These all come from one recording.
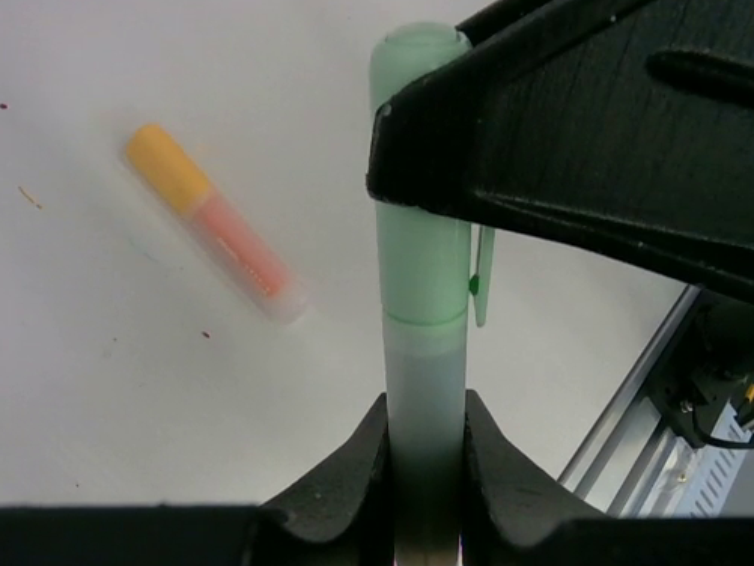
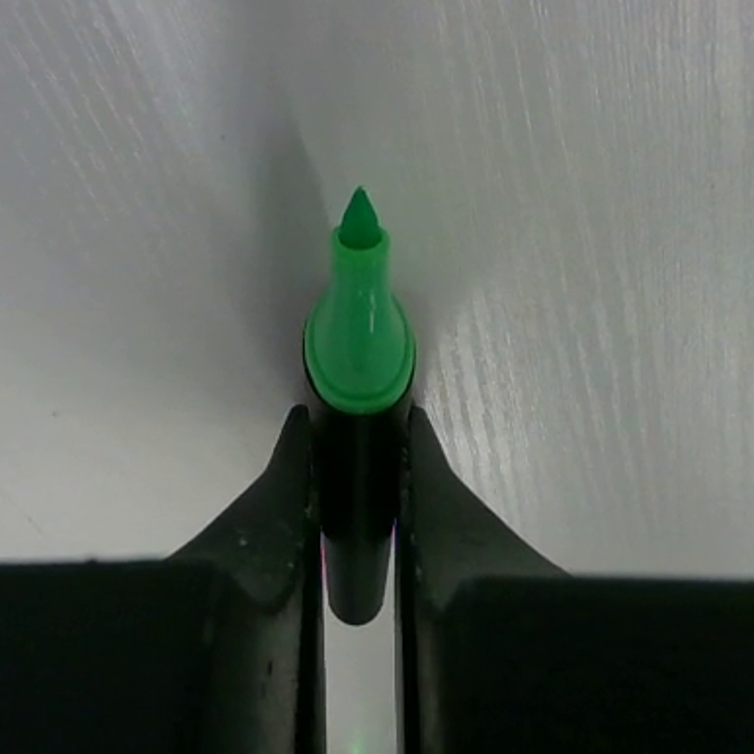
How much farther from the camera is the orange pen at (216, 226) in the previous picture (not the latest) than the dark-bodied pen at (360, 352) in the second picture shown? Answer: 7.1 inches
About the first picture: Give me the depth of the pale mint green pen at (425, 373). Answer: 3.8 inches
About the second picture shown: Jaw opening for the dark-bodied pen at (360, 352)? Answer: 0.6 inches
